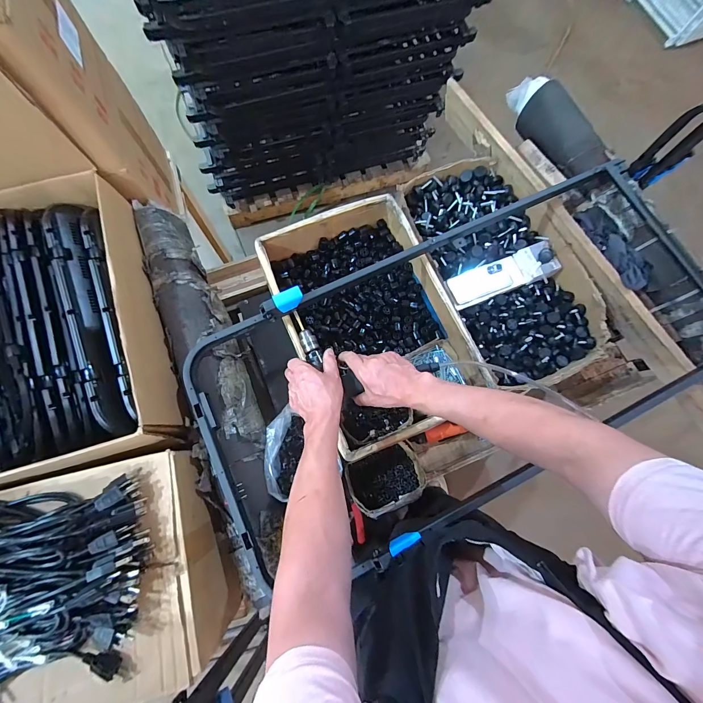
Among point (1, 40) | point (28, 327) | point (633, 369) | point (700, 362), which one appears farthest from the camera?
point (633, 369)

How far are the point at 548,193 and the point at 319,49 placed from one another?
0.886 m

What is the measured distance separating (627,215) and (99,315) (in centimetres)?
118.0

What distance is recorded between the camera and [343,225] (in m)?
0.813

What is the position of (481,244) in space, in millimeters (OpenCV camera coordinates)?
(349, -287, 872)

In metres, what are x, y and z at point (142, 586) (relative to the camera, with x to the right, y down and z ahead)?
(-0.332, 0.372, 0.516)

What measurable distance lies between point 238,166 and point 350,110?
29.00 inches

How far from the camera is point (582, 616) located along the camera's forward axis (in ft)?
0.803

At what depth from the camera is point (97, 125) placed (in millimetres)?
601

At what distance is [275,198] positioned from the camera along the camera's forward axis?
1.653m

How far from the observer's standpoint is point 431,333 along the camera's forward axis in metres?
0.801

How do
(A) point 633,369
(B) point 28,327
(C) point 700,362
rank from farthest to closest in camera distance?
(A) point 633,369 → (C) point 700,362 → (B) point 28,327

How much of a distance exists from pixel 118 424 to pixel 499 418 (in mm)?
628

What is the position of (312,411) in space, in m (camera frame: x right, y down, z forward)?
(-0.066, 0.101, 0.548)

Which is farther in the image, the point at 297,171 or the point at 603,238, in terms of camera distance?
the point at 297,171

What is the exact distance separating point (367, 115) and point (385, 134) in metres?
0.131

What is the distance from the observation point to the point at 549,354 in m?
0.788

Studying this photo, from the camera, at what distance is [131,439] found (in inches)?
20.71

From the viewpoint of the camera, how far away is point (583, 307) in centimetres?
80.0

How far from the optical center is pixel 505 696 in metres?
0.229

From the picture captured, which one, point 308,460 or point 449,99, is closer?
point 308,460

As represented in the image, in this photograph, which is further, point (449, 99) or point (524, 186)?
point (449, 99)

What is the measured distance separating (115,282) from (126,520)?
408mm
